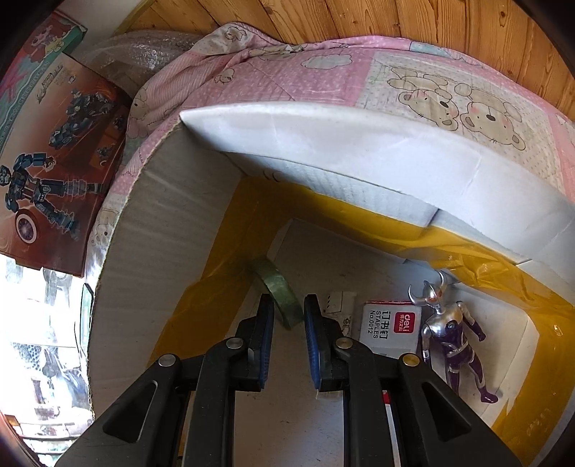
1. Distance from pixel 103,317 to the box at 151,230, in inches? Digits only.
1.7
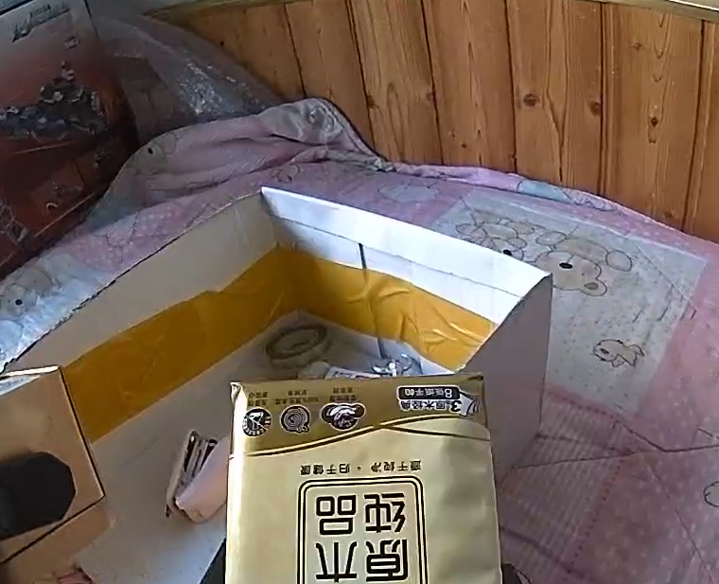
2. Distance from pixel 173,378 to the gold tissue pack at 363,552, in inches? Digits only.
13.0
